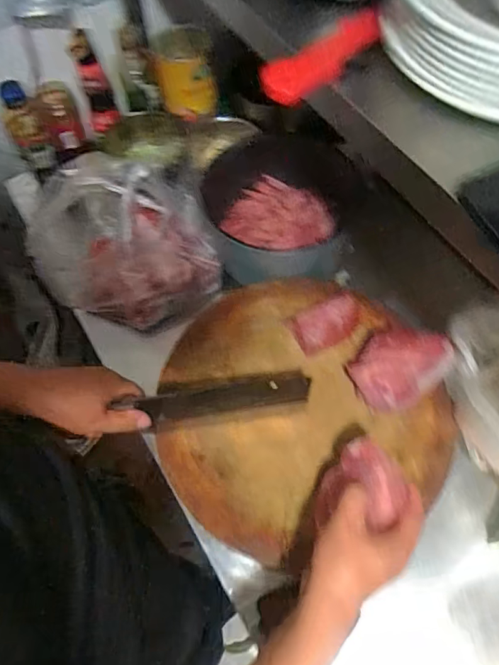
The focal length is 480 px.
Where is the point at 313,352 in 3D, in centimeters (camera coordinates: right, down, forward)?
(8.7, 2.7, 66.3)

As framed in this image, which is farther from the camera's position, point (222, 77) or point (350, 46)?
point (222, 77)

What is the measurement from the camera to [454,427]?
23.70 inches

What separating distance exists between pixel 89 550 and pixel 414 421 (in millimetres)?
456

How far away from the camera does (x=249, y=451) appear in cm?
60.9

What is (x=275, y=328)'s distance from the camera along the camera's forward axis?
0.670 m

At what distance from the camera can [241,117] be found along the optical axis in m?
0.867

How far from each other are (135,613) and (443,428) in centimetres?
45.9

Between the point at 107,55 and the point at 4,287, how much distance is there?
571mm

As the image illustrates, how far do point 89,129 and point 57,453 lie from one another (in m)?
0.599

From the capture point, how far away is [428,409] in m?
0.604

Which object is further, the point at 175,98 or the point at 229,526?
the point at 175,98

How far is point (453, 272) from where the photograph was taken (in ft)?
2.836

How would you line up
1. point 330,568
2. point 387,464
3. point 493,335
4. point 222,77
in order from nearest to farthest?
point 330,568 → point 387,464 → point 493,335 → point 222,77

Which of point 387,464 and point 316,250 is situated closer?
point 387,464

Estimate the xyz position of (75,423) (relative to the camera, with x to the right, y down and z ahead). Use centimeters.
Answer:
(-17.4, 9.1, 48.6)

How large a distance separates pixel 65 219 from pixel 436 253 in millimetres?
644

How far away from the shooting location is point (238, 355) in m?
0.664

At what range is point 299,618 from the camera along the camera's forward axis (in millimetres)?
396

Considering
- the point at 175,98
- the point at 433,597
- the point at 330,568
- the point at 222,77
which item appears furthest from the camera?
the point at 175,98

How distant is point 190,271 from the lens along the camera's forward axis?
0.735m

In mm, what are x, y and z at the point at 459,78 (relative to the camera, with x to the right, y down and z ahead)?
(150, -181, 345)

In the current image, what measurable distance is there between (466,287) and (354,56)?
22.12 inches
